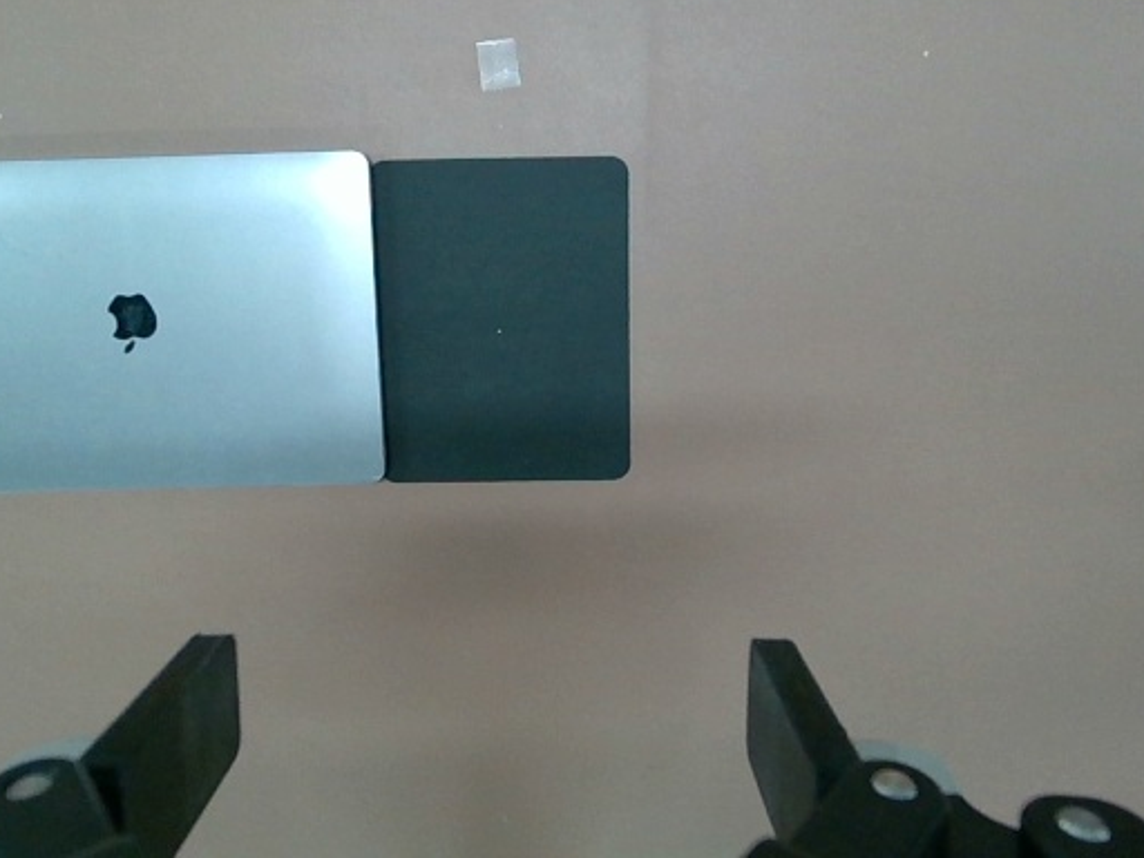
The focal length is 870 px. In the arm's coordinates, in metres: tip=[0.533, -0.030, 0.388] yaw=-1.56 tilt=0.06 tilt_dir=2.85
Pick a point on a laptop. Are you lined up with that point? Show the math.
Laptop: at (124, 322)
Going straight down, the gripper lands at: (544, 342)
Error right in the picture ≈ -0.256 m
Error up in the picture ≈ 0.020 m
Picture right, in the arm's axes = (cos(yaw), sin(yaw)) = (cos(-1.56), sin(-1.56)) = (0.011, -1.000)
Picture up, in the arm's axes = (-sin(yaw), cos(yaw)) = (1.000, 0.011)
Move = error right · picture right + error up · picture up = -0.256 · (0.011, -1.000) + 0.020 · (1.000, 0.011) = (0.017, 0.256) m
New position = tip + move = (0.533, -0.030) + (0.017, 0.256) = (0.550, 0.226) m
Length of the move = √(0.017² + 0.256²) = 0.257 m
Lined up (within 0.02 m)? 0.257 ≥ 0.02, so no
